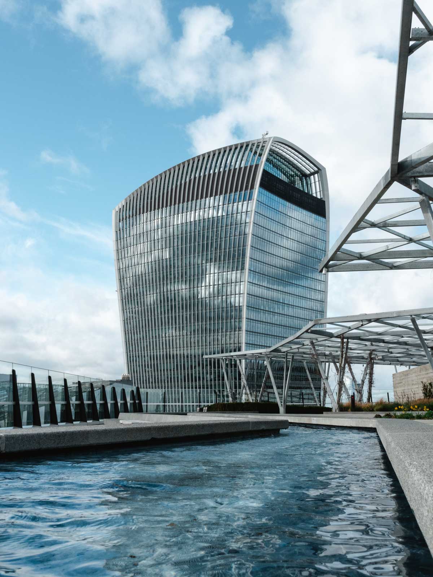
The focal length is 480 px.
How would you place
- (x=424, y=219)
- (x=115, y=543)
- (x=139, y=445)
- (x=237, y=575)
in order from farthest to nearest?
(x=139, y=445) > (x=424, y=219) > (x=115, y=543) > (x=237, y=575)

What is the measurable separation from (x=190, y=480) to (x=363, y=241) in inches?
319

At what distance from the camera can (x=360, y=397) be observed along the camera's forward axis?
145 ft

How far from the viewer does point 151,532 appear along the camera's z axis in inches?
187

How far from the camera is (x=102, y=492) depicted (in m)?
6.70

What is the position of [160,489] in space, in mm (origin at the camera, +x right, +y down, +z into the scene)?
(-791, 2853, 6875)

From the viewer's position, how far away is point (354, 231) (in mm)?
11227

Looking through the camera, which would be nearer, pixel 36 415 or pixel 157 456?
pixel 157 456

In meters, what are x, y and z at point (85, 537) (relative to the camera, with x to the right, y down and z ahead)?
(-1.24, 2.37, 4.61)

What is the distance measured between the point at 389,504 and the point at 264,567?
9.35 ft

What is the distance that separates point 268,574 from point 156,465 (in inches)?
231

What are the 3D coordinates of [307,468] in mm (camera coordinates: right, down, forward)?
(1717, 3410, 9172)

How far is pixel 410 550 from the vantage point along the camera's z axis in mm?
4188

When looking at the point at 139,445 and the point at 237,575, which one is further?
the point at 139,445

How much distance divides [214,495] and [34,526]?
235 cm

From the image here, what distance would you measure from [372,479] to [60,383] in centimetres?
2298

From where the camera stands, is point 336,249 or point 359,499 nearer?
point 359,499

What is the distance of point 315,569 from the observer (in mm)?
3740

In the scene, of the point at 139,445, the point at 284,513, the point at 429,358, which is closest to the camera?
the point at 284,513

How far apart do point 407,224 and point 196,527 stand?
353 inches

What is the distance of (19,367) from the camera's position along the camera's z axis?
23.9m

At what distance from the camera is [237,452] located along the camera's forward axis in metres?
11.7

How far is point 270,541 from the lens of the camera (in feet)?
14.8
